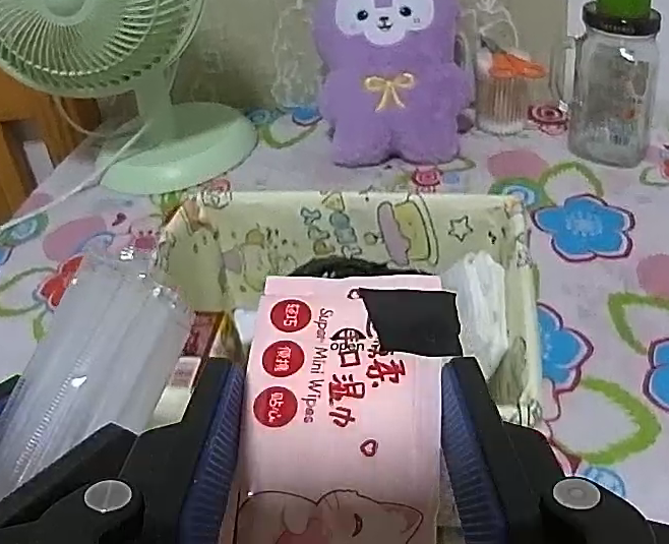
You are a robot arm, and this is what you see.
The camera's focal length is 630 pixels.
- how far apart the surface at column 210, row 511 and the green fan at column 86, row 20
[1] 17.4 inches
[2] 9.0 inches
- 1
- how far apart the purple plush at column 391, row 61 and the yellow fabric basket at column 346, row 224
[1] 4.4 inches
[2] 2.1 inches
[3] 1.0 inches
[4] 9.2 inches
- 4
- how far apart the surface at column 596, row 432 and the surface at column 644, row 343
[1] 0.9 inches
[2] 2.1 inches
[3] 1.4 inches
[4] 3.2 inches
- 4
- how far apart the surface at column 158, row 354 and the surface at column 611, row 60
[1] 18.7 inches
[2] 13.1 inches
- 1
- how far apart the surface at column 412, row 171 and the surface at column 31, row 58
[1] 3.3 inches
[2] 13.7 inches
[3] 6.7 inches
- 2
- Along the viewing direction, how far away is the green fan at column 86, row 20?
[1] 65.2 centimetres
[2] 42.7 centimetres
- 2
